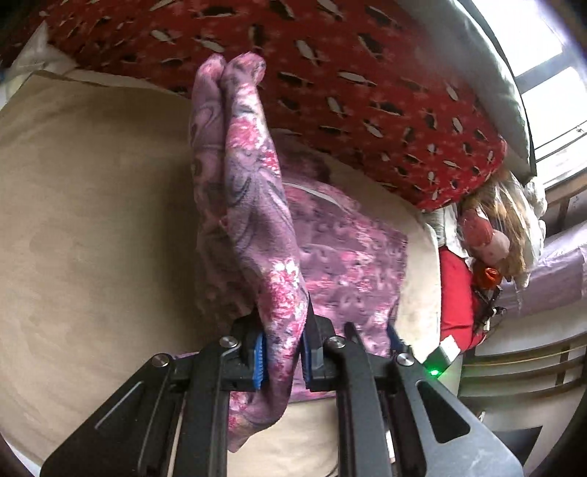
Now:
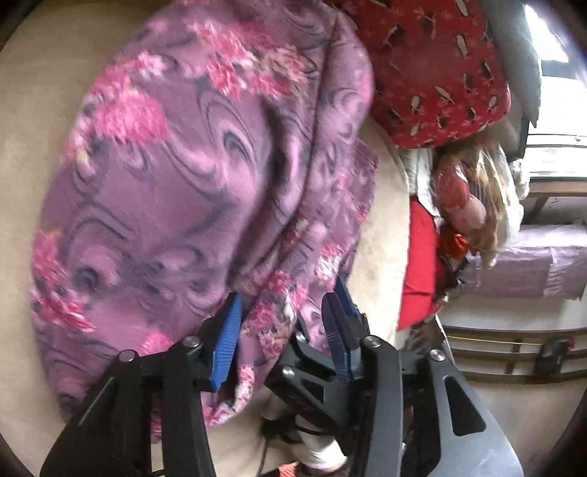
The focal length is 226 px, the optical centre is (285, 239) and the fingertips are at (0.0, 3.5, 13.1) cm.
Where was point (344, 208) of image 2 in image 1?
[387, 279]
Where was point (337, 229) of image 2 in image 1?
[384, 293]
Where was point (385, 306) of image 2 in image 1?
[425, 340]
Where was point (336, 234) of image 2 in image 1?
[383, 296]
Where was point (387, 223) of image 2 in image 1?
[420, 279]
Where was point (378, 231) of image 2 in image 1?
[413, 287]
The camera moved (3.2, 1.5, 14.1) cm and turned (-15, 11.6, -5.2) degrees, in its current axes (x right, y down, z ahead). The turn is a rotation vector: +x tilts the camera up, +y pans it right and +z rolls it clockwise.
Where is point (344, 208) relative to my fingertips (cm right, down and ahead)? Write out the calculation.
Same point in image 1: (387, 279)
Lens distortion: too large to triangulate
Depth by eye ≈ 21.7 cm
Right of the camera ≈ 5.8 cm
Down from the camera ≈ -3.1 cm
Offset = (right, down, depth) - fingertips = (5.8, -3.1, 21.7) - (0.0, 3.5, 13.1) = (5.8, -6.6, 8.6) cm
Between the fingers? no
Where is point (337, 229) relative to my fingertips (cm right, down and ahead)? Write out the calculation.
Same point in image 1: (384, 293)
Lens distortion: small
Without the rotation = (384, 293) rotated by (15, -11.6, 5.2) degrees = (329, 237)
Disparity in x = 329 - 337 = -8 px, too small to triangulate
Depth by eye ≈ 20.9 cm
Right of the camera = (x - centre x) · depth / focal length = (337 - 285) · 20.9 / 226 = 4.8 cm
Down from the camera = (y - centre y) · depth / focal length = (229 - 239) · 20.9 / 226 = -0.9 cm
Offset = (right, down, depth) - fingertips = (4.8, -0.9, 20.9) - (0.0, 3.5, 13.1) = (4.8, -4.4, 7.8) cm
Between the fingers? no
